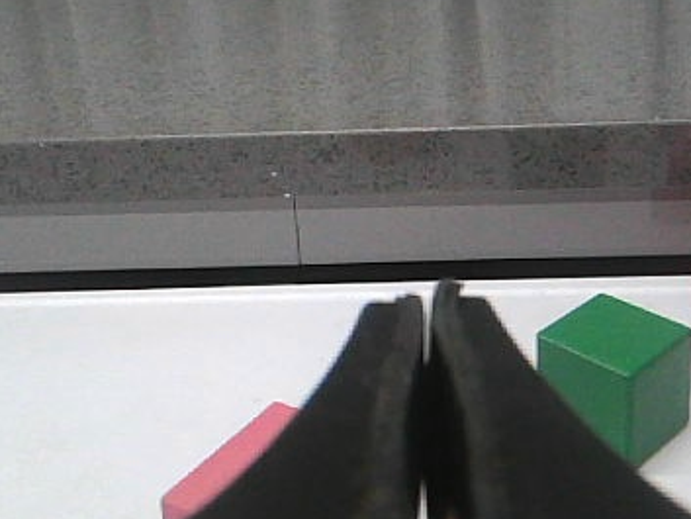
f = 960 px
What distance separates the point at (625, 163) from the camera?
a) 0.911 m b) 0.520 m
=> b) 0.520 m
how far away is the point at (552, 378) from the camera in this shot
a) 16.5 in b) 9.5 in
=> a) 16.5 in
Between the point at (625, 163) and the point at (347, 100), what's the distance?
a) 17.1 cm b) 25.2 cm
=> a) 17.1 cm
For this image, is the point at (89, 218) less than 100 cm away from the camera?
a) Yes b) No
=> a) Yes
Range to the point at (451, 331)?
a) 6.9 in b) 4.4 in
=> b) 4.4 in
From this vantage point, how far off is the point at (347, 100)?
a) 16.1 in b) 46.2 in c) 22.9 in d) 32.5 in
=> c) 22.9 in
